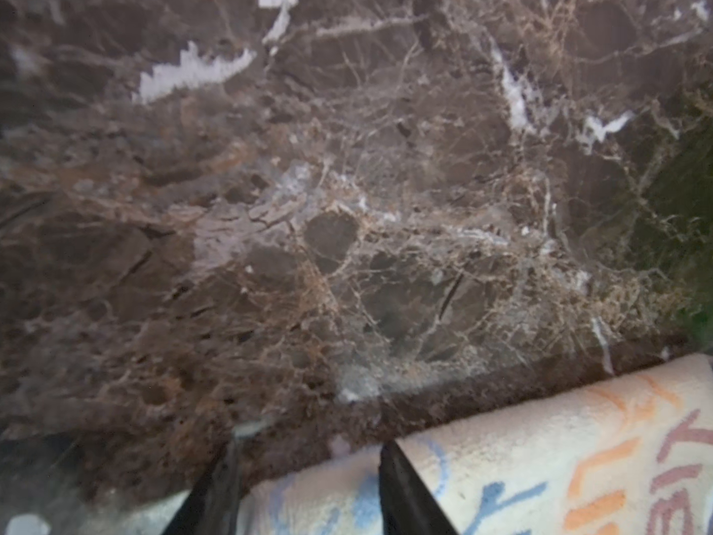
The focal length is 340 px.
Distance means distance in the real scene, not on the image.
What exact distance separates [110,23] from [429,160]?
89 millimetres

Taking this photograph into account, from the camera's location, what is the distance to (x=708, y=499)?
0.713 feet

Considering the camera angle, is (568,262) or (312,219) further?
(568,262)

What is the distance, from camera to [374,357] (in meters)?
0.11

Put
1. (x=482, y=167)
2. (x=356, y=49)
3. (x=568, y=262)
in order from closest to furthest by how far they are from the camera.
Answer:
(x=356, y=49), (x=482, y=167), (x=568, y=262)

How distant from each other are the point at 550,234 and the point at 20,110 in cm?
16.4

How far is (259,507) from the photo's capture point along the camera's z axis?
0.09 metres

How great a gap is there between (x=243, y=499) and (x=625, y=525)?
189mm

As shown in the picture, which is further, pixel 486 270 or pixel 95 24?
pixel 486 270

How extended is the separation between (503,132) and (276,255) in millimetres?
87

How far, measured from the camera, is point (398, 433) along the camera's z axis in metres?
0.12

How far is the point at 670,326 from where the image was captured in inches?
7.60

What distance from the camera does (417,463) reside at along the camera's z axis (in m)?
0.11

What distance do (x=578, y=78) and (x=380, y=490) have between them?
0.479 ft

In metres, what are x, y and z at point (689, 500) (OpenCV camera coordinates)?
(0.171, 0.114, 0.208)

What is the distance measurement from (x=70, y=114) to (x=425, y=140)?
0.305ft

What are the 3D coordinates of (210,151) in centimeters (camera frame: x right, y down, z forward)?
(-3.6, -2.7, 7.9)

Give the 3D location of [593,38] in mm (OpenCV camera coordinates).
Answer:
(83, -77, 136)

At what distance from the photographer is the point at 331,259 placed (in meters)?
0.10

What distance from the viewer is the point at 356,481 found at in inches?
3.86

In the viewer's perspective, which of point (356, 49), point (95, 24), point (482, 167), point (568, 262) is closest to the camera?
point (95, 24)

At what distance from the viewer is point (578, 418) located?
0.478 feet

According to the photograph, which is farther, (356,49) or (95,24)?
(356,49)
